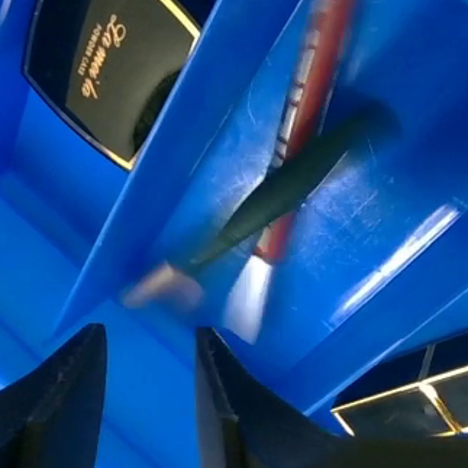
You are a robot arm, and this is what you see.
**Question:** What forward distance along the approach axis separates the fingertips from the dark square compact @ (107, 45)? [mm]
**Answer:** About 96mm

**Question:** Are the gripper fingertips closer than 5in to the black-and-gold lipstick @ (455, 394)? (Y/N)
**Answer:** Y

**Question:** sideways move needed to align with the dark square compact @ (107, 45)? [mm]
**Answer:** Left: 16mm

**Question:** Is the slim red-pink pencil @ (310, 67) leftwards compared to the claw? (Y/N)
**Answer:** N

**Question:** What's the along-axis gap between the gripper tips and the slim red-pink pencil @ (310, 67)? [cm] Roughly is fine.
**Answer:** About 7cm

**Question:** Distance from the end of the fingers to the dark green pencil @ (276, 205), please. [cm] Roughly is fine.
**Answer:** About 7cm

